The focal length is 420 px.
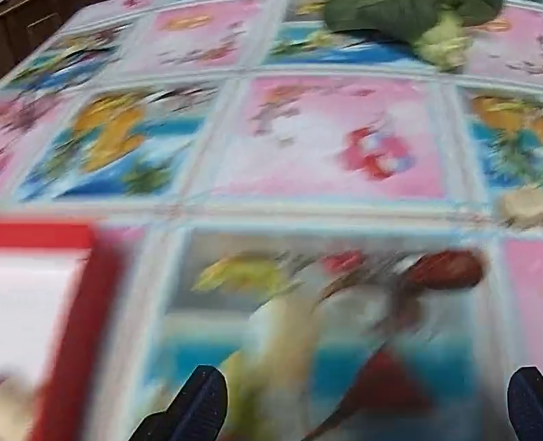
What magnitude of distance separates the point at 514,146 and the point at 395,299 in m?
0.133

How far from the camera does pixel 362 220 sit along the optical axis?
0.190m

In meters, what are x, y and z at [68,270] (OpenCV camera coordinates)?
(-0.100, 0.022, 0.188)

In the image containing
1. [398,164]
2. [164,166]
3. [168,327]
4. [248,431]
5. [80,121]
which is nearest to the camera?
[248,431]

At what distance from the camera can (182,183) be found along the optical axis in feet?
0.742

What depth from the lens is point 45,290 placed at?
182 mm

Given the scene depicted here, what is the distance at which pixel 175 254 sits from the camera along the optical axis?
19.2cm

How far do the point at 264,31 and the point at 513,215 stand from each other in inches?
10.91

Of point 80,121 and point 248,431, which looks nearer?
point 248,431

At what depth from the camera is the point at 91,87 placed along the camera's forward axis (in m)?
0.337

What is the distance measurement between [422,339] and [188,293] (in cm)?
9.7

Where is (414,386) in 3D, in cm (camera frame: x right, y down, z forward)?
(4.9, 5.8, 13.4)

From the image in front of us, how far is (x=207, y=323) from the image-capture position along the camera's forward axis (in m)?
0.165

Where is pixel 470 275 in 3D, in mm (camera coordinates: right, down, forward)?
(76, 21, 150)

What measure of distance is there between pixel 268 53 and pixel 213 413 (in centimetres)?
29.3

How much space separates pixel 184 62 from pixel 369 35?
159 mm

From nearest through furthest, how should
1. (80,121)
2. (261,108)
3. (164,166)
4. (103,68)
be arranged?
(164,166), (261,108), (80,121), (103,68)

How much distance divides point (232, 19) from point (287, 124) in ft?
0.645

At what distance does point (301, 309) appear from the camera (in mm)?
163

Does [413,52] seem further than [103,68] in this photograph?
No

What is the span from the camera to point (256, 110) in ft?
0.878

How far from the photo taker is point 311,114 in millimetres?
256

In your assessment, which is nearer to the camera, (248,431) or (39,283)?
(248,431)
